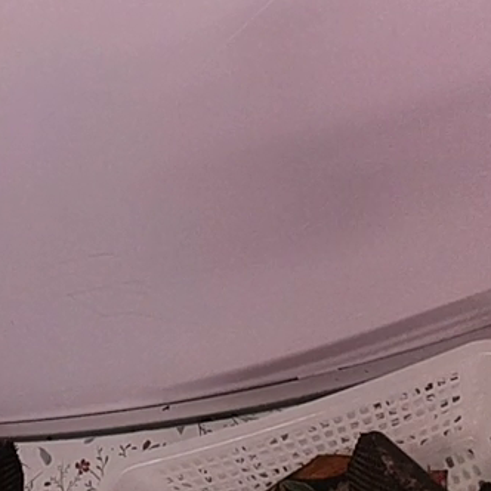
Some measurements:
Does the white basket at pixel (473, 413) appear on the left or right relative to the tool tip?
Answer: right
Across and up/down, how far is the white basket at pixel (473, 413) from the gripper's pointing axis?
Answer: right: 238 millimeters / down: 208 millimeters
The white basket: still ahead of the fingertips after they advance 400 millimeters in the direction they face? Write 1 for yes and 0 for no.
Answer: 0
